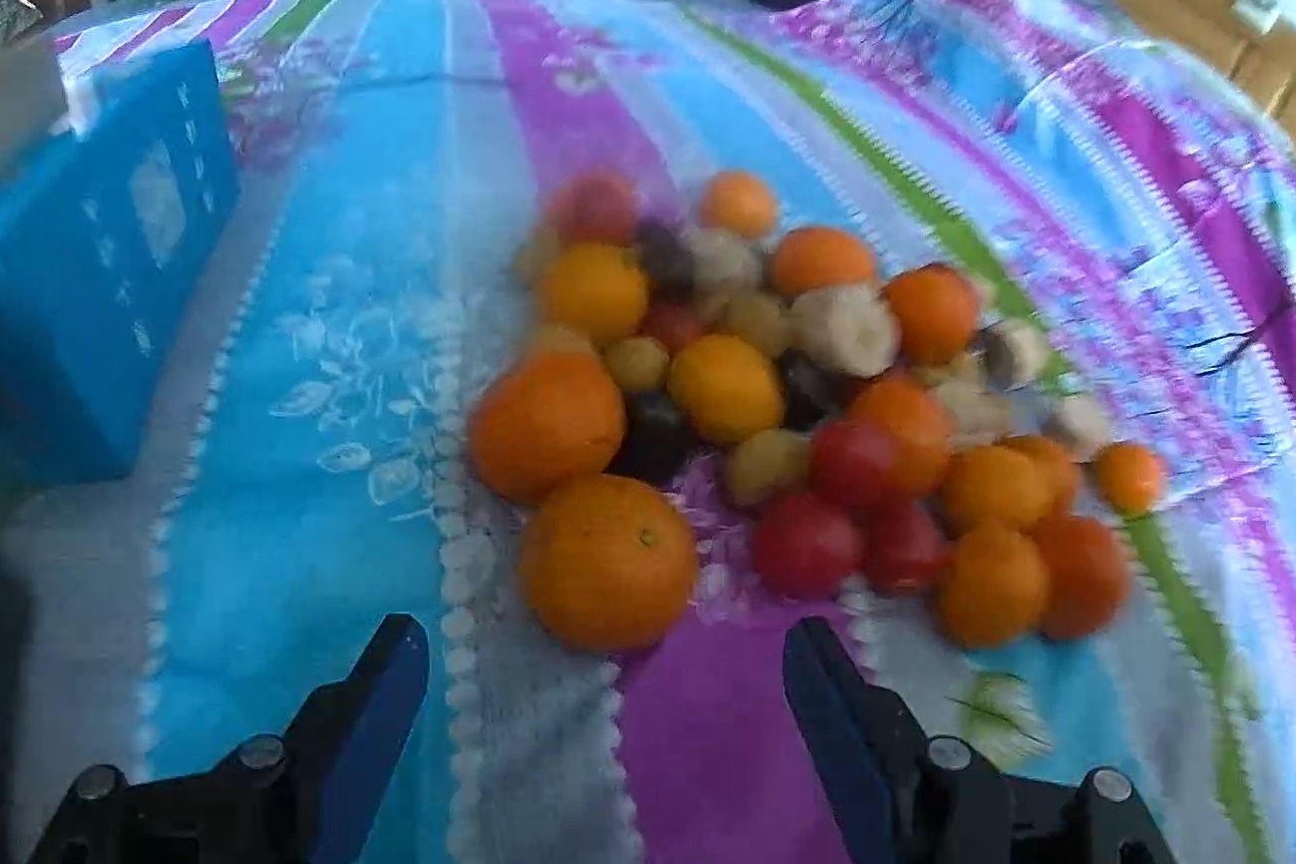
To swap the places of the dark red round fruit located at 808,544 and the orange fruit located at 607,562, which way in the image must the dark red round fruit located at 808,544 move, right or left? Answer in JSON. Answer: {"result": "left"}
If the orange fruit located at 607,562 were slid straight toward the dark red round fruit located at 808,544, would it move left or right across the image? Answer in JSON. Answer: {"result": "right"}
